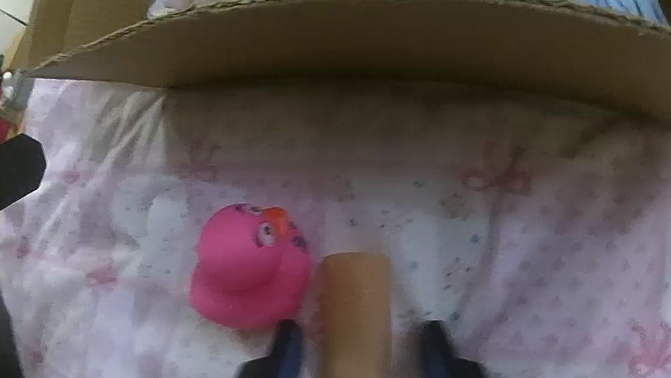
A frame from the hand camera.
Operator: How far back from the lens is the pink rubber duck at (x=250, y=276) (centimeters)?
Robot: About 10.8 cm
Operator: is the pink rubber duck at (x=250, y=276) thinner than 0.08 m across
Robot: Yes
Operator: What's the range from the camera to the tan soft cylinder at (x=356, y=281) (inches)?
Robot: About 4.6 in
